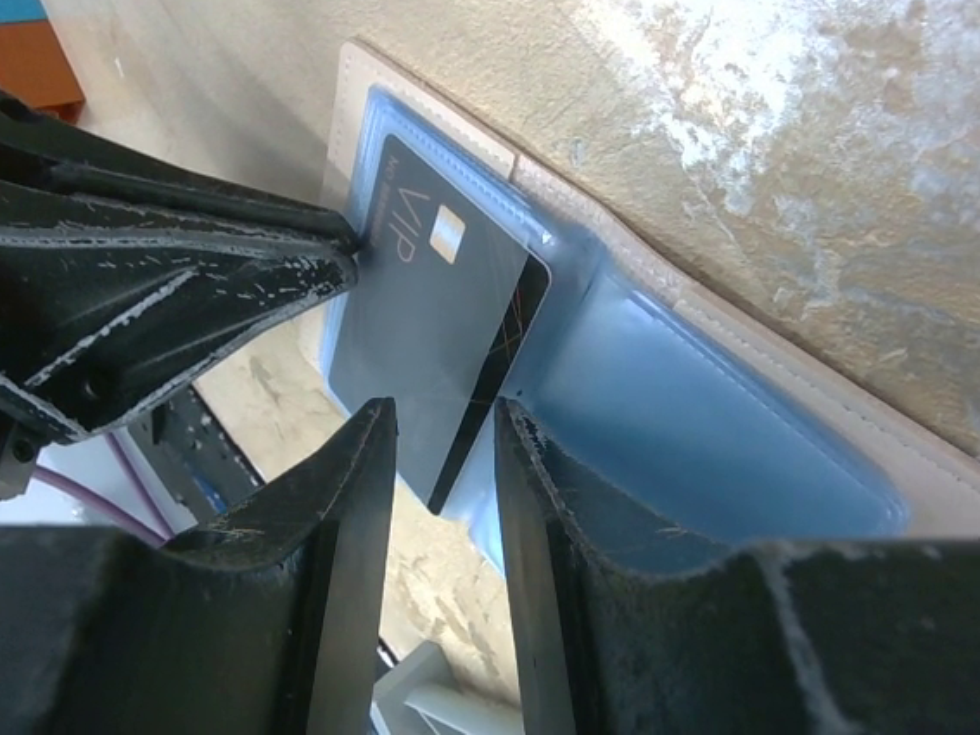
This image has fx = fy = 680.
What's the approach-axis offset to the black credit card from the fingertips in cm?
Close to 2.3cm.

